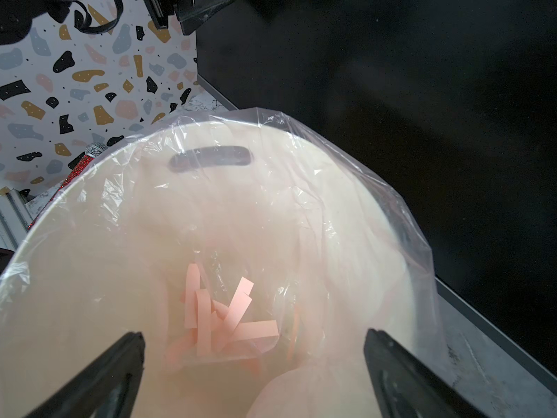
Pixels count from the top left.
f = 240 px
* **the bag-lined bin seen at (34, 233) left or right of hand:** left
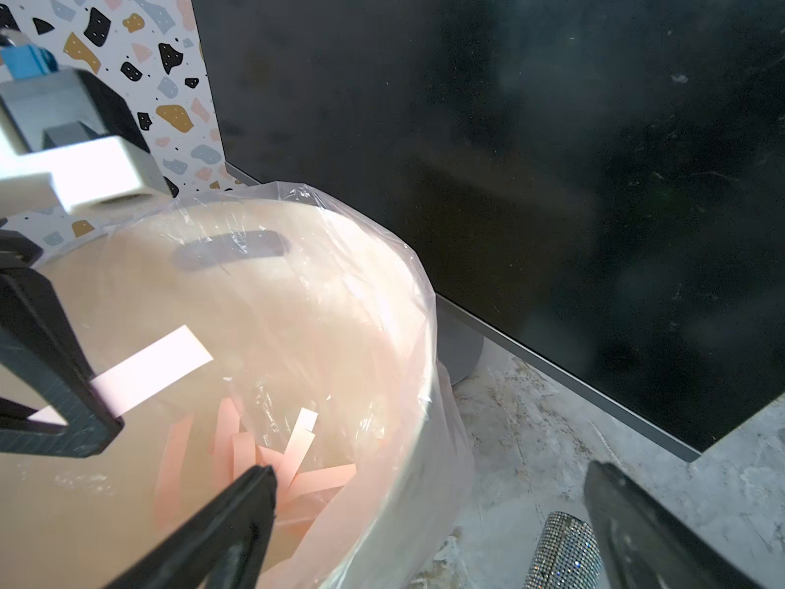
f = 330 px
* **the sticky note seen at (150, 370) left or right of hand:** left
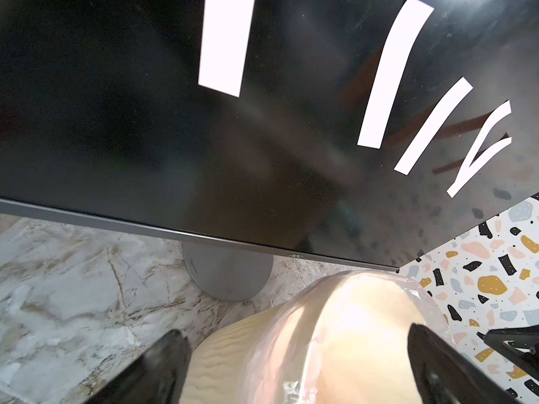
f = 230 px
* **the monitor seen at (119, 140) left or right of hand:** left
